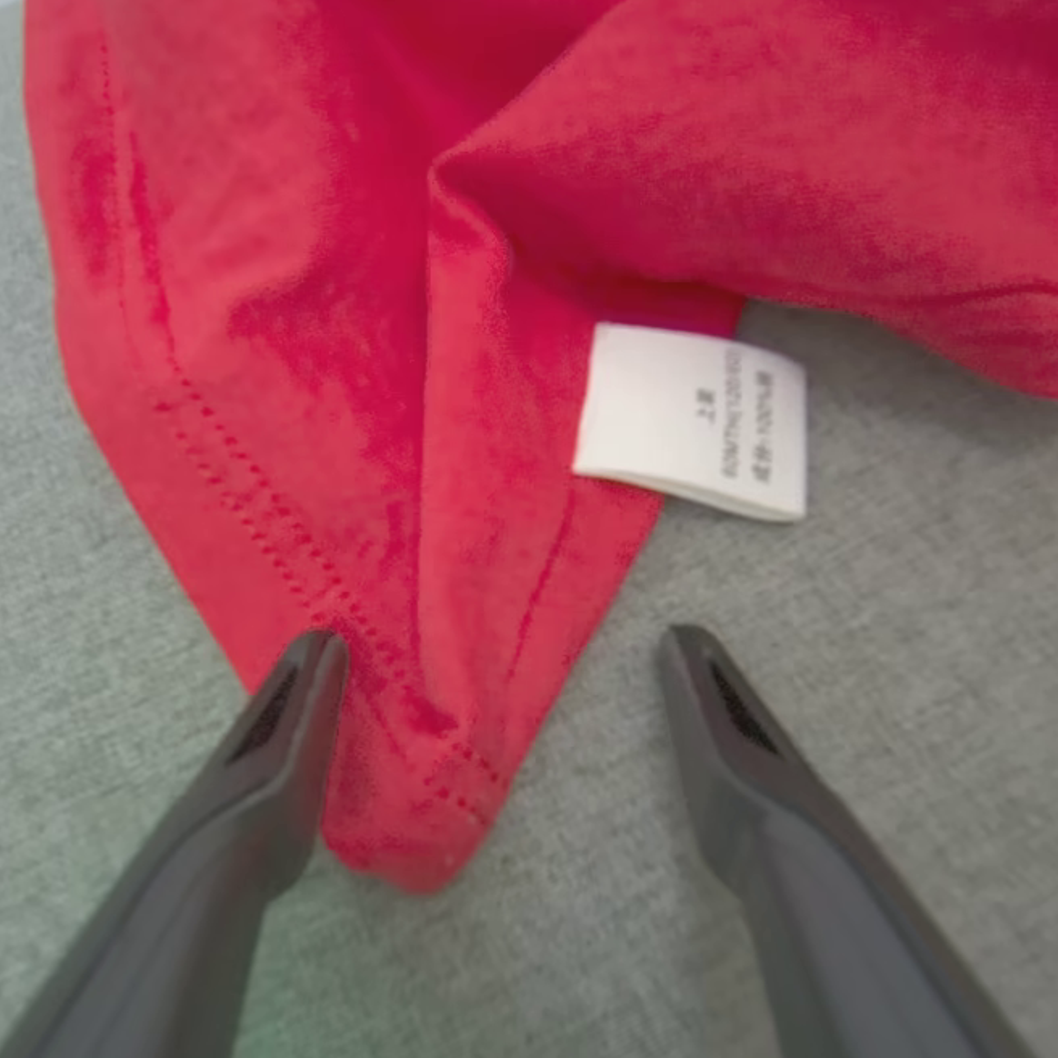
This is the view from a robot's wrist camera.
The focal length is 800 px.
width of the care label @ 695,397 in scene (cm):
3.0
